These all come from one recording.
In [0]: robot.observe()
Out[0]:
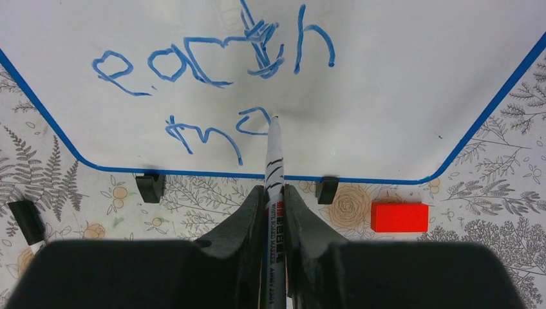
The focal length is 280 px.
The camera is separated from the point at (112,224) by 255 millimetres.
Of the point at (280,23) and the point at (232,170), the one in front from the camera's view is the point at (280,23).
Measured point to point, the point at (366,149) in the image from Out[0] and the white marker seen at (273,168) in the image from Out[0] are 97 millimetres apart.
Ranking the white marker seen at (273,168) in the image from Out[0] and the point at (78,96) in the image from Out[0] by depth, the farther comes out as the point at (78,96) in the image from Out[0].
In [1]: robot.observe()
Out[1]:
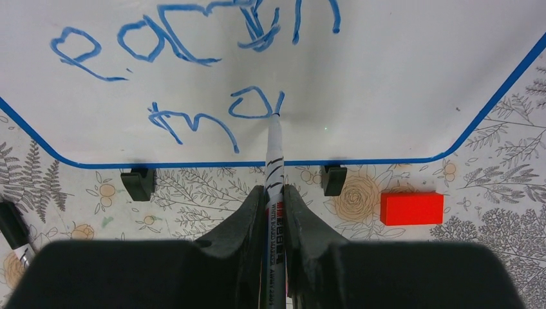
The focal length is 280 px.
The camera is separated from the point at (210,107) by 168 millimetres.
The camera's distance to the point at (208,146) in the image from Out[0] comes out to 212 millimetres.
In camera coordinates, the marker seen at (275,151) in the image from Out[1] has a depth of 157 millimetres.
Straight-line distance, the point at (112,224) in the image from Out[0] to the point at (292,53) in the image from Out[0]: 224 millimetres.
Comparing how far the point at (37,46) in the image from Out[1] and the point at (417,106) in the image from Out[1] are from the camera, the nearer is the point at (37,46) in the image from Out[1].
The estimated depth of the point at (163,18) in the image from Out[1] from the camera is 125 millimetres.
